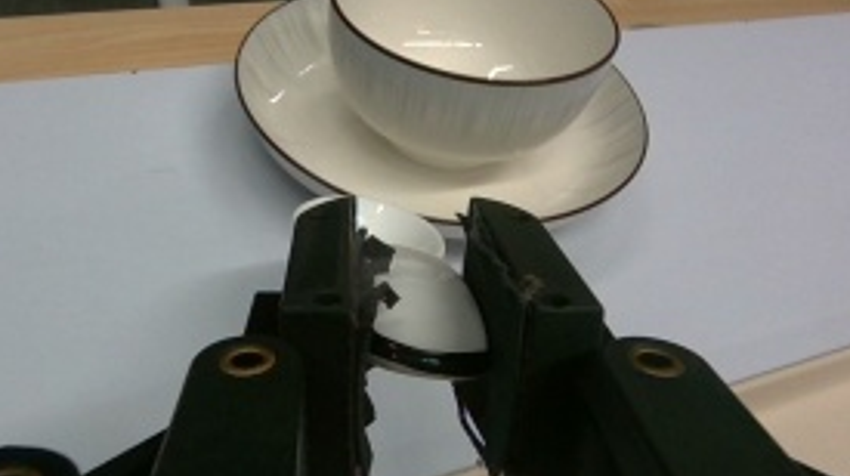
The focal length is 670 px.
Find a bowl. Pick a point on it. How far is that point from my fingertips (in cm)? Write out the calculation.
Where the fingertips would meet: at (406, 279), depth ~ 11.4 cm
Bowl: at (474, 41), depth ~ 31.1 cm
Forward = object depth - fingertip depth = 31.1 - 11.4 = 19.7 cm
Right of the fingertips ~ 4.8 cm
Down from the fingertips ~ -9.7 cm
Distance = sqrt(forward**2 + right**2 + down**2) = sqrt(19.7**2 + 4.8**2 + (-9.7)**2) = 22.5 cm
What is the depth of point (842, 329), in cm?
26.5
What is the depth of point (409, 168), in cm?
29.0
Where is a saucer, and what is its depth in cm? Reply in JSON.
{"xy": [323, 146], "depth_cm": 29.5}
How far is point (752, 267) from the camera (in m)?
0.28
